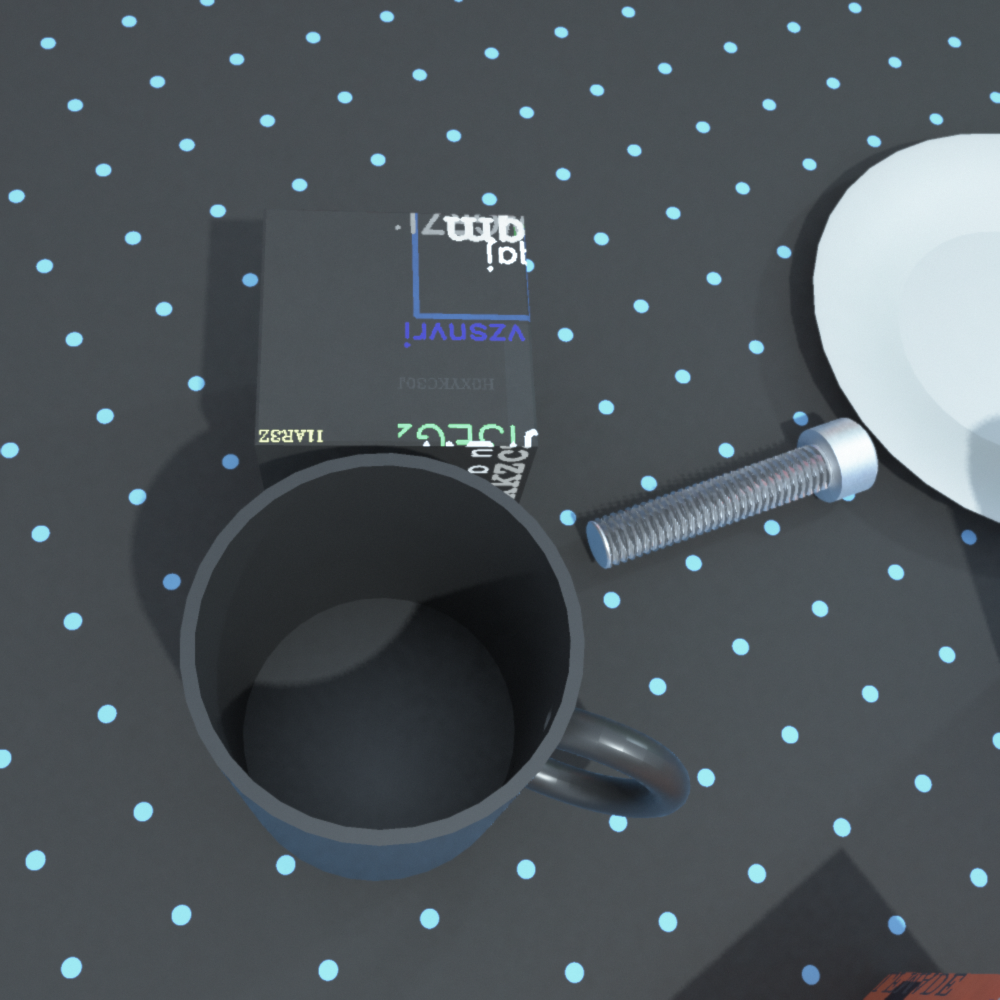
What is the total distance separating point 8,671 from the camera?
1.078 ft

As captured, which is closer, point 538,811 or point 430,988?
point 430,988

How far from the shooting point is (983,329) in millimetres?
406

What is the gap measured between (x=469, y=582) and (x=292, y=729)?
7.0 cm

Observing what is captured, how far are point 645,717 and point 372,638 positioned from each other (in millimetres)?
86

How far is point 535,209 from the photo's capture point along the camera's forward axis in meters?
0.41

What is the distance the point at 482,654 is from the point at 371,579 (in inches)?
1.66

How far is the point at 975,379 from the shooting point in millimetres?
398

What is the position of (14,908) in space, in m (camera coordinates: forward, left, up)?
(0.305, 0.130, -0.110)

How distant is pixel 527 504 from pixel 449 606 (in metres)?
0.05

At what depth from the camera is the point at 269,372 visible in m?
0.27

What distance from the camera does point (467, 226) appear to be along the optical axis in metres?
0.29

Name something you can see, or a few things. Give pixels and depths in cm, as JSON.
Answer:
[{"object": "box", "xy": [395, 342], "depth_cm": 27.9}]

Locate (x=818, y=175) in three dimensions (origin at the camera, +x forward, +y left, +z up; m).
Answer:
(0.429, -0.120, 0.123)

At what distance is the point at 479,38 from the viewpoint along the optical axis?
0.44 metres

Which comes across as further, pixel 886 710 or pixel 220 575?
pixel 886 710

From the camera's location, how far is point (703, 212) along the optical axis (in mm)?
417

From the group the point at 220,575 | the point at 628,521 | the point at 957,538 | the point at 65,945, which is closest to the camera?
the point at 220,575
